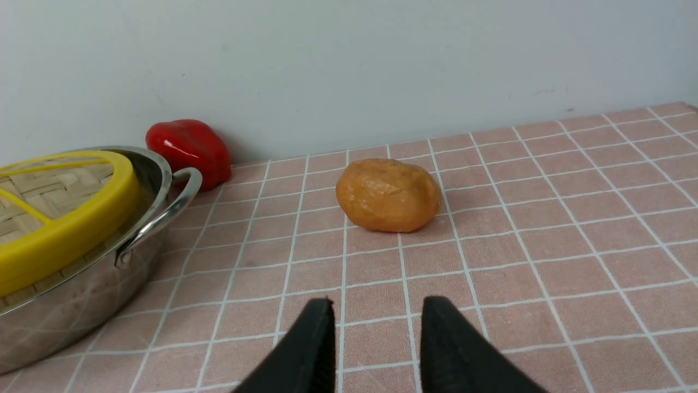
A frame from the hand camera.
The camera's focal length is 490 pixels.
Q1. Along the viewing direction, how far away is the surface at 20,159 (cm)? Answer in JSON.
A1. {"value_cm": 63.6}

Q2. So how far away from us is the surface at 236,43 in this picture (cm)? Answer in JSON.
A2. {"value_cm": 54.3}

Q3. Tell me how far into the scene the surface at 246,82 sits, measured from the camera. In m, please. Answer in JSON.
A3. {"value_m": 0.566}

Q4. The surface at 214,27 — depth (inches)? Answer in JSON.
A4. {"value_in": 21.1}

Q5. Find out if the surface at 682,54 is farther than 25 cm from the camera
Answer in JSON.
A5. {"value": true}

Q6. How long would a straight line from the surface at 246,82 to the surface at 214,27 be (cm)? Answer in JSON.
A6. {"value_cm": 6.6}

